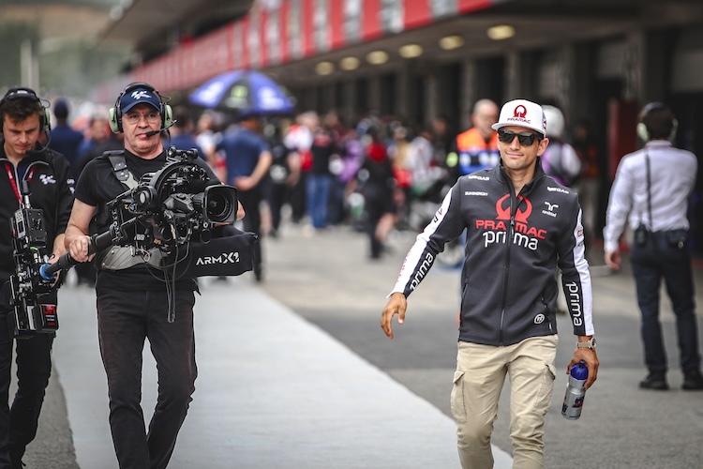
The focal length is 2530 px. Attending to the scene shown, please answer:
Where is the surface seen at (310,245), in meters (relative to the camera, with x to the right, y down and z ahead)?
(-0.63, 0.17, 39.20)

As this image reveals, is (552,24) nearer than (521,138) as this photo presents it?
No

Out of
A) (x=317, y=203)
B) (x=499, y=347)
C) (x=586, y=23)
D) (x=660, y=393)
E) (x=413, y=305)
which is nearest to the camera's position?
(x=499, y=347)

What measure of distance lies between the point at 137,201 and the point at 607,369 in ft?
29.6

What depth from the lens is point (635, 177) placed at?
16608mm

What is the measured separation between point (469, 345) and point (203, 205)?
4.09 feet

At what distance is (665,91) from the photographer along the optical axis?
36966mm

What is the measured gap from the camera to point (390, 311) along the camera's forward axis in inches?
390

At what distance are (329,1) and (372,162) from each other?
15.0 metres

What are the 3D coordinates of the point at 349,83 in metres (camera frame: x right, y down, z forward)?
(-0.07, -4.38, 73.75)

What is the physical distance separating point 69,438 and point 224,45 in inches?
2512

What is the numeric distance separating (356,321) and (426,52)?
2790 cm

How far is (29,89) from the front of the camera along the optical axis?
38.4ft

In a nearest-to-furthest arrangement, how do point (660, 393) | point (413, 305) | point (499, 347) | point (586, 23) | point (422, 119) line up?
point (499, 347)
point (660, 393)
point (413, 305)
point (586, 23)
point (422, 119)

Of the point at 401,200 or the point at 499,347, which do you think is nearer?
the point at 499,347

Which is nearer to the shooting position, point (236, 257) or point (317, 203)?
point (236, 257)

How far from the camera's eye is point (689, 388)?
16.7 m

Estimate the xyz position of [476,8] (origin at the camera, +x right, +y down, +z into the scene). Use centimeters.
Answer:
(158, -285, 3201)

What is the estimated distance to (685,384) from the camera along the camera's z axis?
54.8ft

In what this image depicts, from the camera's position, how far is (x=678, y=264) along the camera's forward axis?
16562 millimetres

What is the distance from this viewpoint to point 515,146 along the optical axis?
10.1 m

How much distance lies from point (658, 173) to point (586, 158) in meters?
20.4

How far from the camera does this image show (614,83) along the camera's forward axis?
41.7 m
